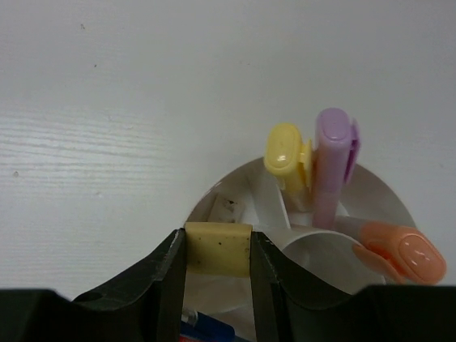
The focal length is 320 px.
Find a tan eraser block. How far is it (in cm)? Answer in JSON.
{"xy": [217, 246], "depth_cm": 14.0}
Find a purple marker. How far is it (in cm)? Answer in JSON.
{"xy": [338, 141], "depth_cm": 13.7}
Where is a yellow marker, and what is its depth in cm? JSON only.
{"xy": [287, 160], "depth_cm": 13.2}
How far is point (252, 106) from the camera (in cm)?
27.0
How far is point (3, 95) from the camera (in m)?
0.251
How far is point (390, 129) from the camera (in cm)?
28.1
